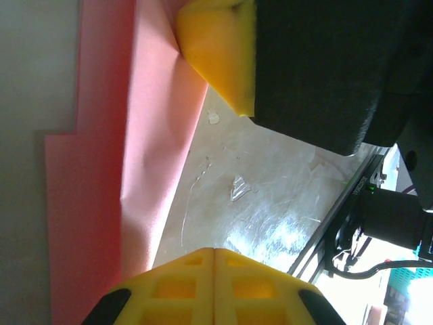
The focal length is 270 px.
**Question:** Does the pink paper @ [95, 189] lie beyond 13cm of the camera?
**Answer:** no

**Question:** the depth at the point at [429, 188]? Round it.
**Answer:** Close to 7cm.

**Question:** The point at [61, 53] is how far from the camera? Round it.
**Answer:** The point at [61, 53] sits about 7cm away.

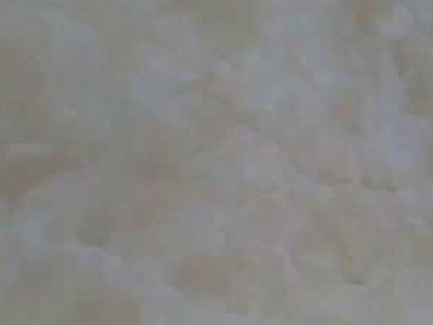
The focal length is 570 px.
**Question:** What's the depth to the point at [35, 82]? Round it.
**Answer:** The camera is 20cm from the point at [35, 82].

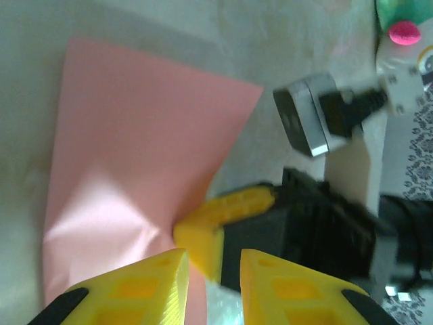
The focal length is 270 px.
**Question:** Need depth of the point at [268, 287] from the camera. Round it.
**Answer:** The camera is 7cm from the point at [268, 287].

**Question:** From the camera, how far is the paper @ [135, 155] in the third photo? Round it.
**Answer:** That's 14cm.

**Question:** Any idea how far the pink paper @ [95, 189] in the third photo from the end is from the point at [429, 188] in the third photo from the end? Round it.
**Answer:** About 10cm, straight-line.

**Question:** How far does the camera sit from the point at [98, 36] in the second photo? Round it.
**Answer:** Roughly 22cm.

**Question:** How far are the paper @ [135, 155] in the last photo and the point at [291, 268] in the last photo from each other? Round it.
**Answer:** Close to 10cm.

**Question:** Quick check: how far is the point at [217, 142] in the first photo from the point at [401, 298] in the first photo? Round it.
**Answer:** 91cm

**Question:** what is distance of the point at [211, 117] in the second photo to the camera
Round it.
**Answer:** Estimated at 23cm.

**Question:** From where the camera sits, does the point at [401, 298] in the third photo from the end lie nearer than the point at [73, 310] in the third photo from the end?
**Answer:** no

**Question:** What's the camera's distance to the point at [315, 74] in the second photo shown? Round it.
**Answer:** Around 27cm.

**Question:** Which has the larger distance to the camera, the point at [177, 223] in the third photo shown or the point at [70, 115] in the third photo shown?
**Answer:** It's the point at [177, 223] in the third photo shown.

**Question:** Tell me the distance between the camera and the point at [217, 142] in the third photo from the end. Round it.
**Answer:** Its depth is about 12cm.

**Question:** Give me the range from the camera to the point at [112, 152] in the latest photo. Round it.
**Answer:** I'd estimate 13cm.

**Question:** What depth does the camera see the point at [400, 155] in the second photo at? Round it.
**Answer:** It's 27cm away.

